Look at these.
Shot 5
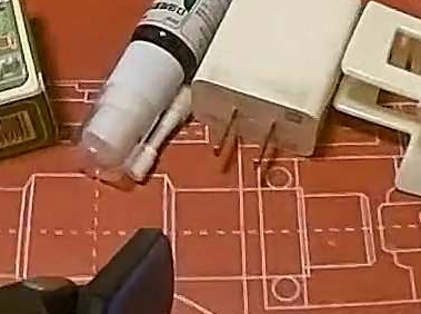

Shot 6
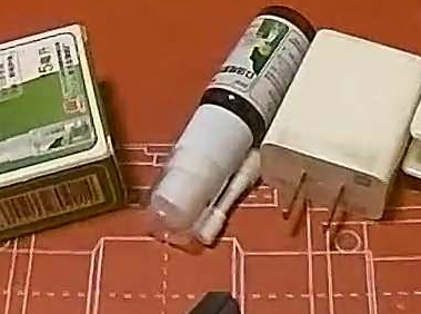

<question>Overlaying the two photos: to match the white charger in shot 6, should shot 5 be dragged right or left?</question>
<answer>right</answer>
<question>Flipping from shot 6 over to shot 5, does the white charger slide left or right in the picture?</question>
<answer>left</answer>
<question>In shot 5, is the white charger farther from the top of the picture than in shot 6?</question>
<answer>no</answer>
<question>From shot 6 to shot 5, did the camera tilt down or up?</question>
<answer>down</answer>
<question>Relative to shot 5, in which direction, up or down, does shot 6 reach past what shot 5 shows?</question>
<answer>up</answer>
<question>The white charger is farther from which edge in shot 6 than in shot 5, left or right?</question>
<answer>left</answer>
